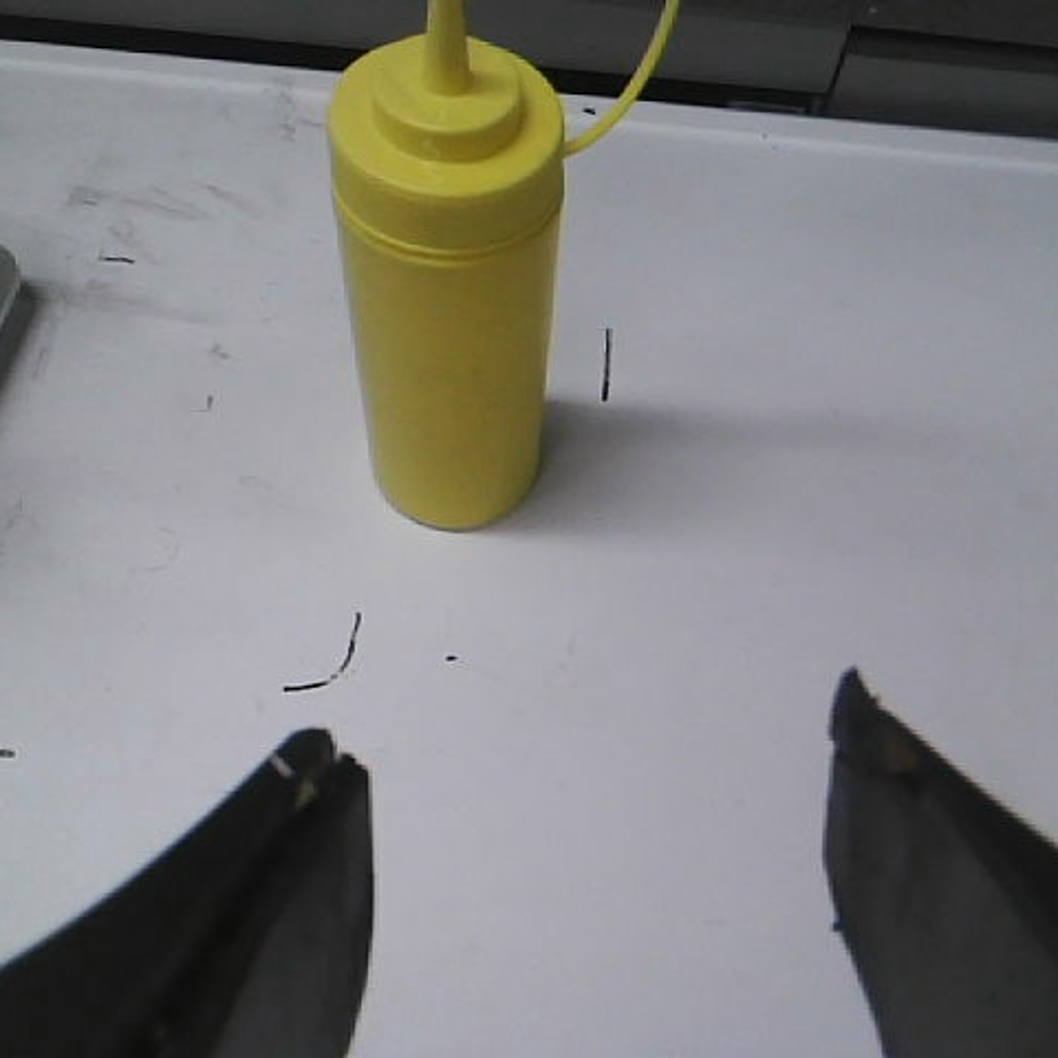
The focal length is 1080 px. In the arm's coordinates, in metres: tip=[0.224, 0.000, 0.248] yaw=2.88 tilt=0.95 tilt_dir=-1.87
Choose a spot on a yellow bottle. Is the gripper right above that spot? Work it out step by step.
Yellow bottle: pixel (441, 122)
Where the gripper would land: below the picture
Error right in the picture: about -0.031 m
Error up in the picture: about 0.185 m
Picture right, in the arm's axes = (cos(yaw), sin(yaw)) = (cos(2.88), sin(2.88)) = (-0.966, 0.259)
Picture up, in the arm's axes = (-sin(yaw), cos(yaw)) = (-0.259, -0.966)
Move = error right * picture right + error up * picture up = -0.031 * (-0.966, 0.259) + 0.185 * (-0.259, -0.966) = (-0.018, -0.187) m
Goal = tip + move = (0.224, 0.000) + (-0.018, -0.187) = (0.206, -0.187) m
Distance to move = sqrt((-0.018)^2 + (-0.187)^2) = 0.188 m
Lined up (within 0.02 m)? 0.188 >= 0.02, so no
